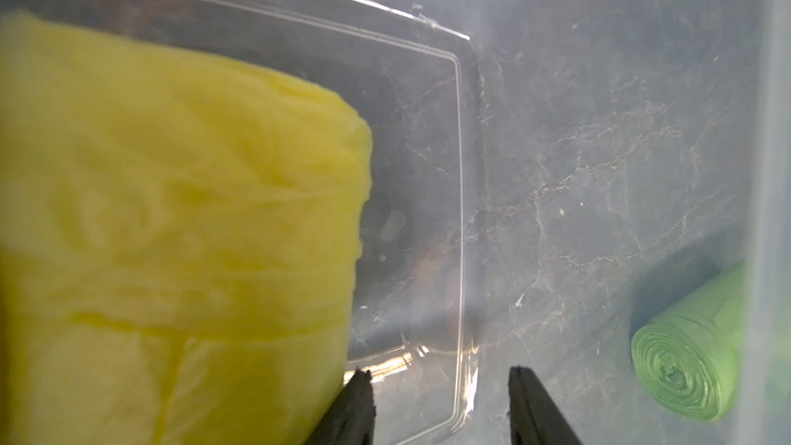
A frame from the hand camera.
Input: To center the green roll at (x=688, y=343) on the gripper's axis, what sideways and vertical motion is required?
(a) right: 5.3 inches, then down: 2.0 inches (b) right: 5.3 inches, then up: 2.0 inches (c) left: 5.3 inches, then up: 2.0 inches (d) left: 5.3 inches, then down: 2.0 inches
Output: (a) right: 5.3 inches, then down: 2.0 inches
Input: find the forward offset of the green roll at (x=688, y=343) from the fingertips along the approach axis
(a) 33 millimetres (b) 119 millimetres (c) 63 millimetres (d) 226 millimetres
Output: (c) 63 millimetres
